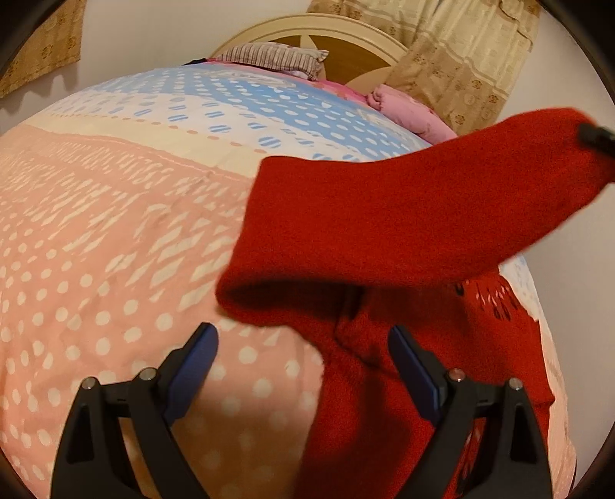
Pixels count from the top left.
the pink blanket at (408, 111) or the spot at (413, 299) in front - The spot at (413, 299).
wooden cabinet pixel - Not in this picture.
